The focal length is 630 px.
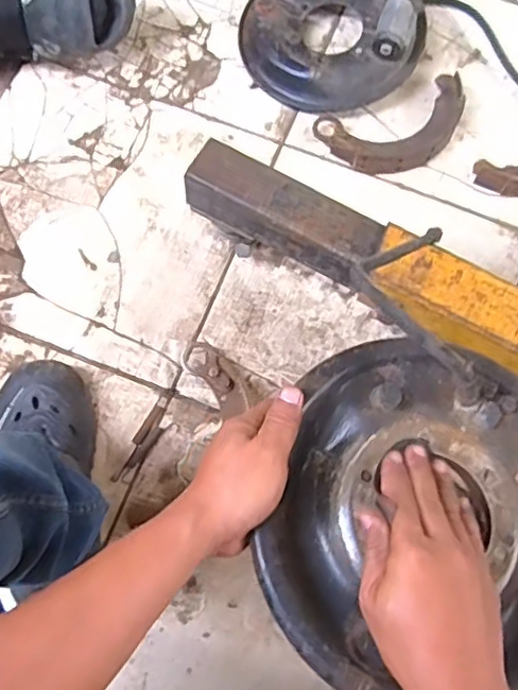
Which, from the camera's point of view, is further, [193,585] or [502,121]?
[502,121]

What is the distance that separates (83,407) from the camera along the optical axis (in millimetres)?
727

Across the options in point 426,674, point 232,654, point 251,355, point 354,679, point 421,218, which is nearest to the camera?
point 426,674

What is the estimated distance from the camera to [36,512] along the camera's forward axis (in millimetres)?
542

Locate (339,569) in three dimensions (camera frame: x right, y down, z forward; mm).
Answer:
(57, 160, 442)

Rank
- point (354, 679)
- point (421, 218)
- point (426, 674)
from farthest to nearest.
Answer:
point (421, 218) > point (354, 679) > point (426, 674)

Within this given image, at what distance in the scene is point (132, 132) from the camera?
0.922 meters

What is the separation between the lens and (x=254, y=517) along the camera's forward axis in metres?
0.408

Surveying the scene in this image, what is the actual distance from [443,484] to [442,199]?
0.588m

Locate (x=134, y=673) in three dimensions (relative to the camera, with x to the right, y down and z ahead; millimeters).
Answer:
(-137, 360, 677)

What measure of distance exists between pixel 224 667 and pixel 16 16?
0.861 m

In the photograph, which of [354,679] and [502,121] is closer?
[354,679]

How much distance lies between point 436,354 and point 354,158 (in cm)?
52.3

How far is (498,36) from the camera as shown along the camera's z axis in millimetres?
1001

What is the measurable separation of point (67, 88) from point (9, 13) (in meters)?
0.121

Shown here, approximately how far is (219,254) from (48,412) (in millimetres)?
308

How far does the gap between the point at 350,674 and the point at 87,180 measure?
72.7cm

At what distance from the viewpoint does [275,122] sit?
93.5 cm

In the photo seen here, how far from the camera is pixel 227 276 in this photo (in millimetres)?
849

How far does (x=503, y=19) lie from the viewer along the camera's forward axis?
3.319ft

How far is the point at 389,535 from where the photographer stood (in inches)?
15.23

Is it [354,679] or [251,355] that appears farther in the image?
[251,355]

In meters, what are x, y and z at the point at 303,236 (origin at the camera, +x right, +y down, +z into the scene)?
(0.048, -0.118, 0.696)
